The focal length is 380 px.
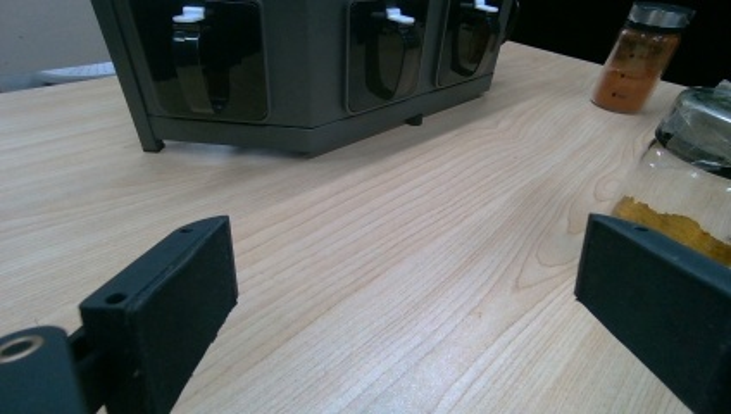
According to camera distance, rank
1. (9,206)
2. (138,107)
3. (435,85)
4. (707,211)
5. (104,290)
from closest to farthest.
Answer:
(104,290), (707,211), (9,206), (138,107), (435,85)

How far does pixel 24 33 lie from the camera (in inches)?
51.51

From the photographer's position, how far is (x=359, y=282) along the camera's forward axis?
0.210 metres

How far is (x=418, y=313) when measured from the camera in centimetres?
19.5

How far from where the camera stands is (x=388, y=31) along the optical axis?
27.3 centimetres

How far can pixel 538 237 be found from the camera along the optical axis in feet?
0.818

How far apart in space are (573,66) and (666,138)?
1.581 ft

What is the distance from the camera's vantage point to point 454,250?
235mm

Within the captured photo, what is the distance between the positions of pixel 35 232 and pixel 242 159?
139mm

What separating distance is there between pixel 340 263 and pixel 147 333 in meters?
0.160

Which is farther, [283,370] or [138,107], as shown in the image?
[138,107]

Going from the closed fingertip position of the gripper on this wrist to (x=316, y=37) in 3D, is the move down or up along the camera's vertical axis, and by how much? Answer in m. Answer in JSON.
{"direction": "up", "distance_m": 0.120}

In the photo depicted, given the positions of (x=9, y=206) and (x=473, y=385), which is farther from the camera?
(x=9, y=206)

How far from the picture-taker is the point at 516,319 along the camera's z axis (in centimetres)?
19.5

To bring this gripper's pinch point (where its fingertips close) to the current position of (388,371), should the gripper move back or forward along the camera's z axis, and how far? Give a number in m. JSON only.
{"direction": "forward", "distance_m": 0.054}

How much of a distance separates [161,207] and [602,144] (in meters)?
0.393

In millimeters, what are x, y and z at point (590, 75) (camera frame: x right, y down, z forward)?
(328, -194, 544)

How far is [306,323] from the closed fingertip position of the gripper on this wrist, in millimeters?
97

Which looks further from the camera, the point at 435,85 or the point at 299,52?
the point at 435,85

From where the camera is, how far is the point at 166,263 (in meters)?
0.073

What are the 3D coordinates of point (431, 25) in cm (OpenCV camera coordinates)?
(5.6, -15.5, 31.7)

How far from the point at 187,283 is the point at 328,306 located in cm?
12.8

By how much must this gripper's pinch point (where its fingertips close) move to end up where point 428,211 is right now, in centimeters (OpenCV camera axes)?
(3.4, -0.5, 15.2)

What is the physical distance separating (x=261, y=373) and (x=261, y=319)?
0.095 ft

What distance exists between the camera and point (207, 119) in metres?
0.285

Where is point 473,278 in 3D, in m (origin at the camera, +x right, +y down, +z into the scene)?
(0.062, 0.041, 0.216)

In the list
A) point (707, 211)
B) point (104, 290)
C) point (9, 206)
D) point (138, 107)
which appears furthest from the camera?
point (138, 107)
